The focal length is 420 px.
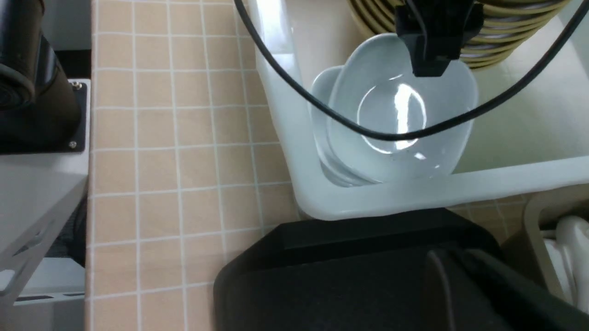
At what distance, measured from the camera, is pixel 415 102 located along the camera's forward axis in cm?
36.0

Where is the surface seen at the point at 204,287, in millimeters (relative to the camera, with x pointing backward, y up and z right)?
(-391, -107, -92)

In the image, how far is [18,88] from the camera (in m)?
0.263

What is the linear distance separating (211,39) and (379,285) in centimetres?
33.6

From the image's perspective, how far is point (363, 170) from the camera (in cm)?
36.0

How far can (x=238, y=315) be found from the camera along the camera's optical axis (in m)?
0.384

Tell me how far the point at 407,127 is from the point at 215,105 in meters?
0.216

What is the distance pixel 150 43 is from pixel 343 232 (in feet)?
1.000

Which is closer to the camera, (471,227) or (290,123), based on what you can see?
(290,123)

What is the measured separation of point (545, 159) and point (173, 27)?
1.562 feet

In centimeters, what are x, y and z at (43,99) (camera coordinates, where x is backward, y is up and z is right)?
(-33.8, 6.0, -20.8)

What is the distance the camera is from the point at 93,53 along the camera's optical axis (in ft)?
1.514

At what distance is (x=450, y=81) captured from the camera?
0.346 meters

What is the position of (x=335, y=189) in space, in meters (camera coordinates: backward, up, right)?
(-0.299, -0.012, 0.024)

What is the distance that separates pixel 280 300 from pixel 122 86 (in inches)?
11.06

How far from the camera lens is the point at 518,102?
53.6 centimetres

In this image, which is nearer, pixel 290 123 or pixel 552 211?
pixel 290 123

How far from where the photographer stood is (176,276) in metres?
0.390

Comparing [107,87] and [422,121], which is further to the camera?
[107,87]

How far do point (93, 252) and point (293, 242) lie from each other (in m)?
0.183

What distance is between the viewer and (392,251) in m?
0.434
